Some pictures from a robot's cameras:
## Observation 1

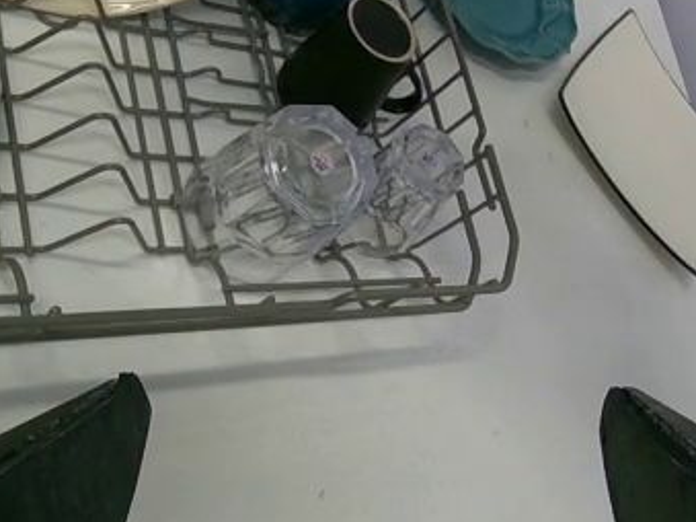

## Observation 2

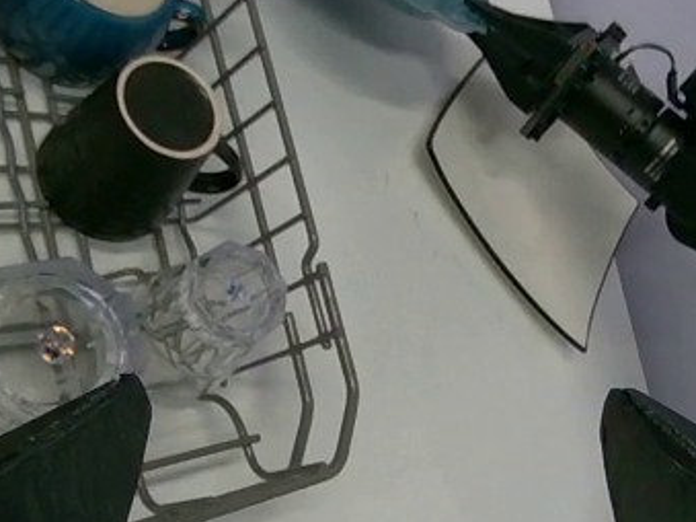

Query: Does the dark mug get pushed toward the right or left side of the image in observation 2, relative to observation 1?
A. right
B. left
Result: B
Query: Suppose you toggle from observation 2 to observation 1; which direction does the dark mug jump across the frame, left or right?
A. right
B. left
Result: A
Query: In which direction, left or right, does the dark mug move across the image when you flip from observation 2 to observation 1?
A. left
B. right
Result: B
